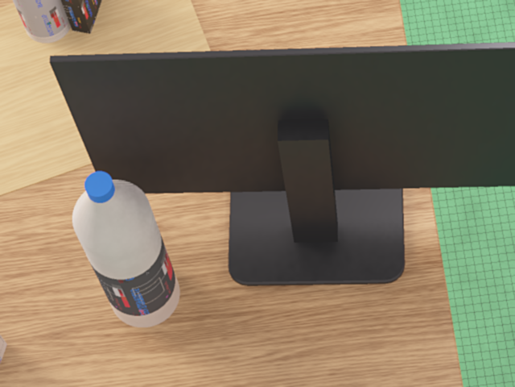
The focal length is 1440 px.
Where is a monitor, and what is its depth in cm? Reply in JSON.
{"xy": [302, 142], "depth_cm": 156.3}
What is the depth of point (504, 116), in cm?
155.6
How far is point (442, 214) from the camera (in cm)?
259.1
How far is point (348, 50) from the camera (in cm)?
144.7
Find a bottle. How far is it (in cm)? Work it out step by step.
Position in the image: (125, 250)
Opposite edges: (90, 265), (160, 232)
Apparent size = sqrt((160 - 90)**2 + (265 - 232)**2) = 77 px
Real size ~ 8.7 cm
Distance = focal length * real size / apparent size = 1440 * 8.7 / 77 = 162.7 cm
